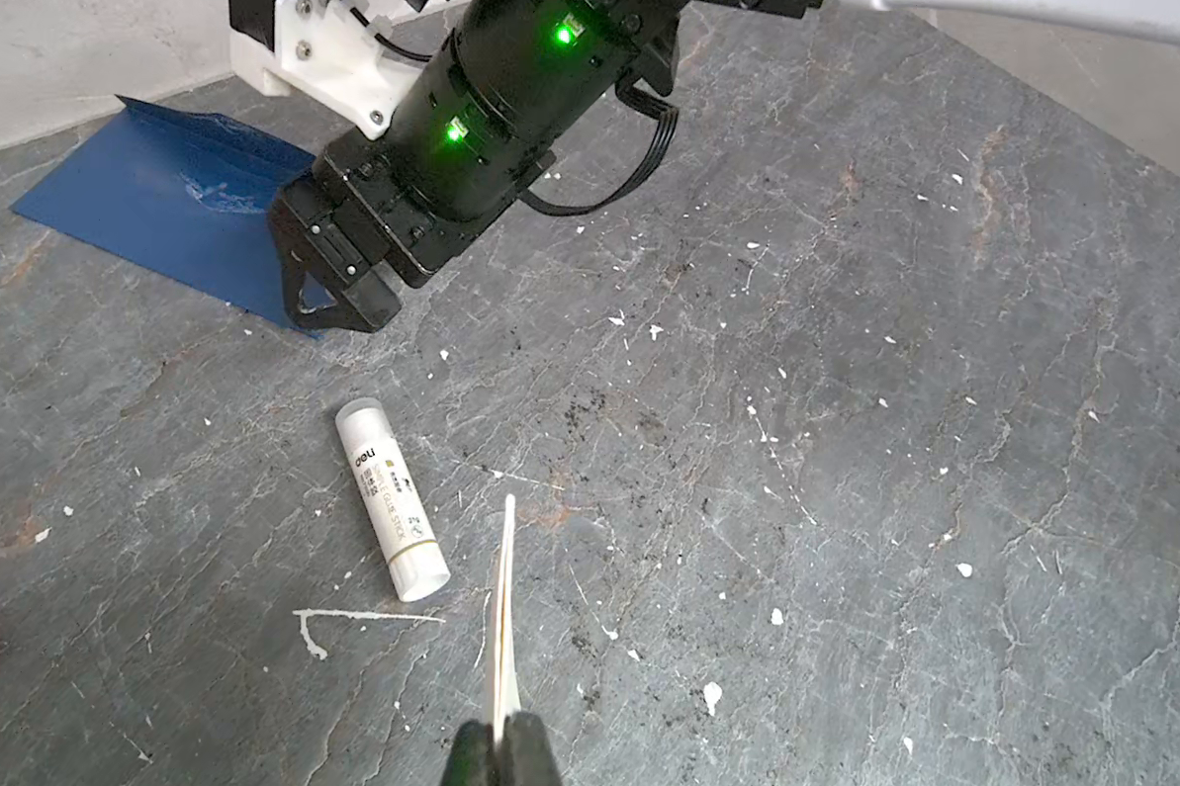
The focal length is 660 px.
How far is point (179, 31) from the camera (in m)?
0.495
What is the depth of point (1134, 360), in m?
0.443
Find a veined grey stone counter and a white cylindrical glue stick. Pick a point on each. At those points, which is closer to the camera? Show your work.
Veined grey stone counter: at (889, 540), depth ≈ 35.5 cm
White cylindrical glue stick: at (391, 510), depth ≈ 31.2 cm
Comparison: 31.2 < 35.5
Closer: white cylindrical glue stick
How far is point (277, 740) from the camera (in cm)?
27.9
